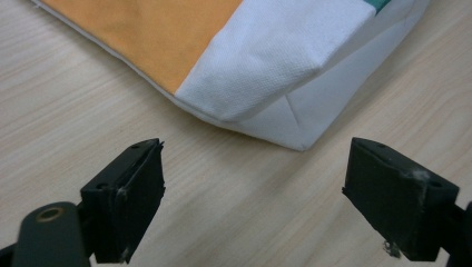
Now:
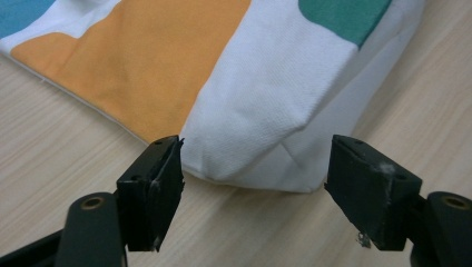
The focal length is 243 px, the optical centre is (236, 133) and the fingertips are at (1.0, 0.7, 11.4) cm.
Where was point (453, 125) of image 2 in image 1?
[433, 113]
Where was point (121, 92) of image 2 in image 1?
[130, 27]
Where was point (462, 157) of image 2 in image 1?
[436, 140]
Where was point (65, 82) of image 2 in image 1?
[65, 10]
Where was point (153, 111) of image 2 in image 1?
[162, 49]
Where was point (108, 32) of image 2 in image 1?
out of view
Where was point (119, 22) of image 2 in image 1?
out of view
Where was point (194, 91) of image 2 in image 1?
[207, 37]
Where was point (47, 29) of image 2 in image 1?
out of view
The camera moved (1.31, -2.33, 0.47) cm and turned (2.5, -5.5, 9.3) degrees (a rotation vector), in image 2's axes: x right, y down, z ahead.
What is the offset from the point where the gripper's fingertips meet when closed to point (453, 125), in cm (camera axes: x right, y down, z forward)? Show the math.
Same point in image 1: (433, 113)
Lens distortion: small
With the camera's turn undone = (433, 113) rotated by (-2.5, 5.5, -9.3) degrees = (468, 86)
Shift in y = 86 - 125 = -39 px
Pixels from centre = 86 - 133 = -47 px
Depth = (focal length * move down - pixels from centre * move ahead) / shift = (243 * (-2.33) - (-47) * 0.47) / (-39) = (-566.19 - (-22.09)) / (-39) = -544.1 / (-39) = 14.0 cm
Right of the camera: about 12.7 cm
Down from the camera: about -0.5 cm
From the fingertips = (right, down, depth) - fingertips = (12.7, -0.5, 14.0) - (1.0, 0.7, 11.4) = (11.7, -1.2, 2.6) cm
Is that point where the fingertips would close? no
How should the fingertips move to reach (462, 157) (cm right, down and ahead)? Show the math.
Same point in image 1: (436, 140)
Lens distortion: small
With the camera's turn undone = (436, 140) rotated by (-2.5, 5.5, -9.3) degrees = (478, 114)
Shift in y = 114 - 157 = -43 px
Pixels from centre = 114 - 133 = -19 px
Depth = (focal length * move down - pixels from centre * move ahead) / shift = (243 * (-2.33) - (-19) * 0.47) / (-43) = (-566.19 - (-8.93)) / (-43) = -557.26 / (-43) = 13.0 cm
Right of the camera: about 12.3 cm
Down from the camera: about 1.3 cm
From the fingertips = (right, down, depth) - fingertips = (12.3, 1.3, 13.0) - (1.0, 0.7, 11.4) = (11.3, 0.6, 1.6) cm
Is that point where the fingertips would close? no
